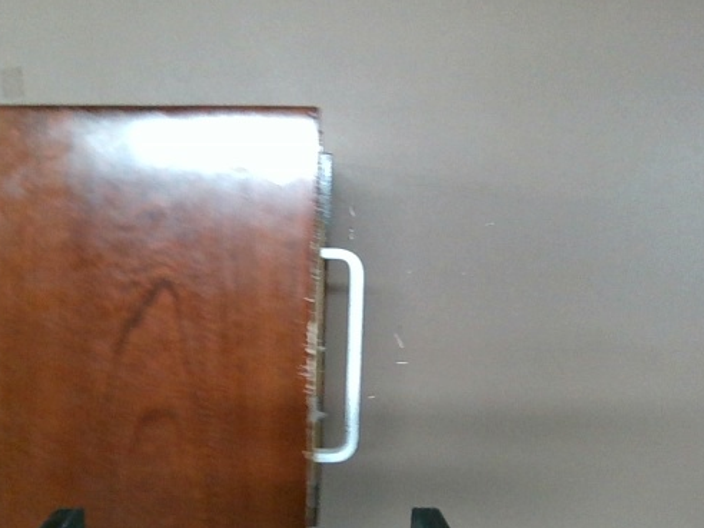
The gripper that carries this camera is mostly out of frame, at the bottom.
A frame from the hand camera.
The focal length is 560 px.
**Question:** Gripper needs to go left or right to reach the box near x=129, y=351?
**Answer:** left

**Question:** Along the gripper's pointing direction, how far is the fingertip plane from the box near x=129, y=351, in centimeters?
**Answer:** 21.3

